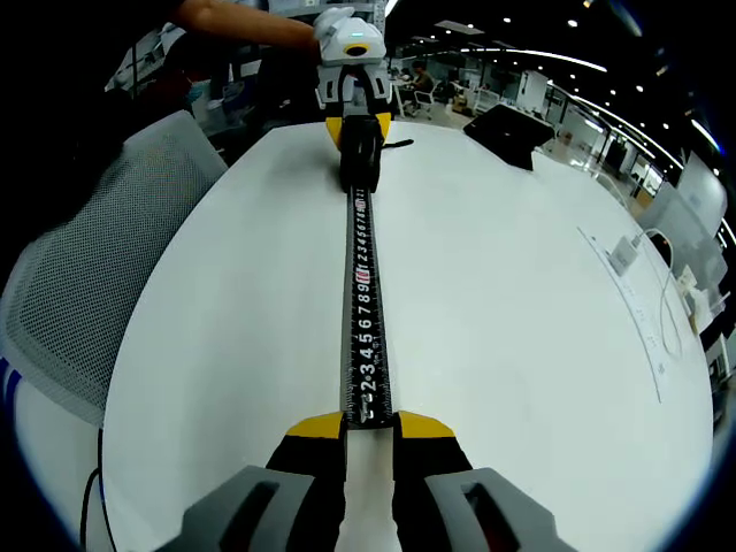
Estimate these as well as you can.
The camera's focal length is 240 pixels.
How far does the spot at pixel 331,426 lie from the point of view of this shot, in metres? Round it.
0.09 m.
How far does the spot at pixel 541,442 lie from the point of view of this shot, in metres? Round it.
0.11 m.
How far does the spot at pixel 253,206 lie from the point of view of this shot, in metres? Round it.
0.25 m.
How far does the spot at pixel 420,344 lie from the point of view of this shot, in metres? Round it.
0.16 m.
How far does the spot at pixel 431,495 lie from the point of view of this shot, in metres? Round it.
0.04 m.
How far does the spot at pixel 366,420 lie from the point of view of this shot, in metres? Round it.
0.11 m.
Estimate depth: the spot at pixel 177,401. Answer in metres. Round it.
0.12 m.
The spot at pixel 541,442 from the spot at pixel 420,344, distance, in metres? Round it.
0.12 m.
